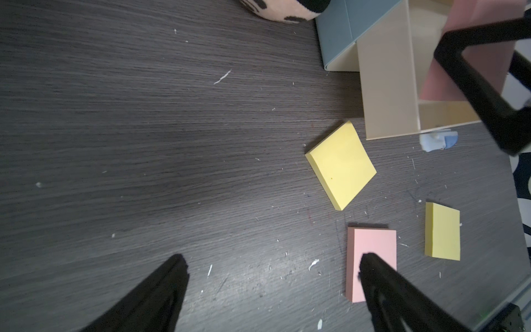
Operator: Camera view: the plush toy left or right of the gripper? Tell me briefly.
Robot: Right, no doubt.
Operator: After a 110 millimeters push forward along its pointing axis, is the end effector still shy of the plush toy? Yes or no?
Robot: yes
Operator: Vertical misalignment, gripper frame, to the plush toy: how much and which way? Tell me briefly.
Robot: Go 127 millimeters up.
